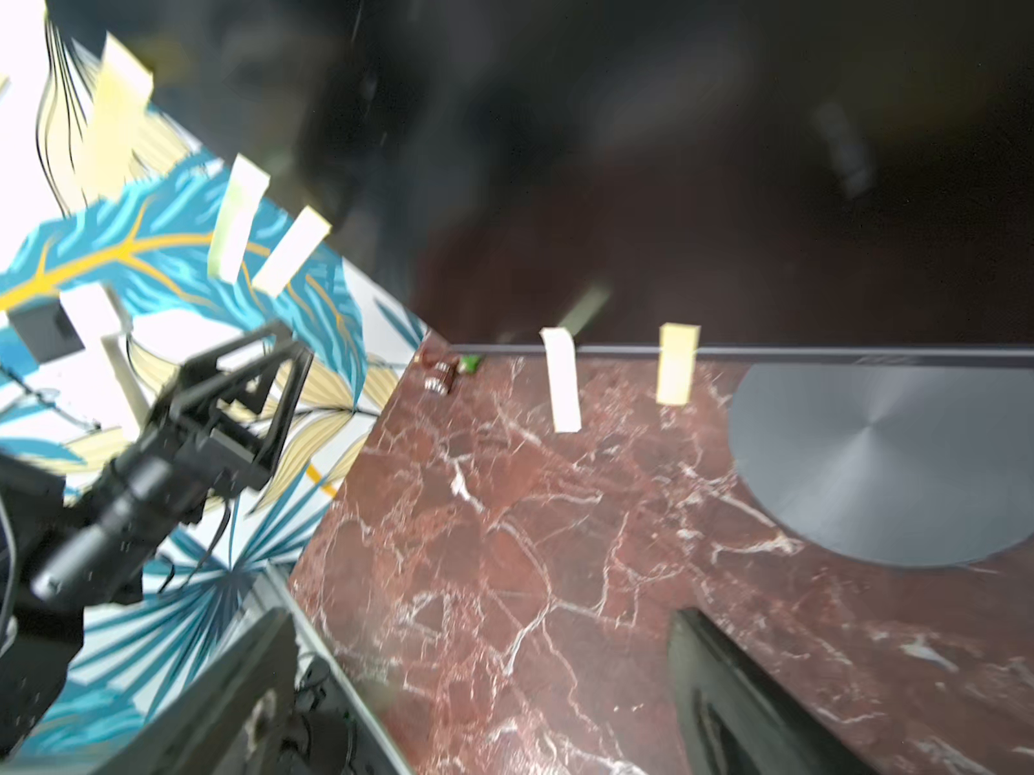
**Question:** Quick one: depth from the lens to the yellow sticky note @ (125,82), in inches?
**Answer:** 8.4 inches

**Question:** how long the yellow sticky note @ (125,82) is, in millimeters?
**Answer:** 70 millimeters

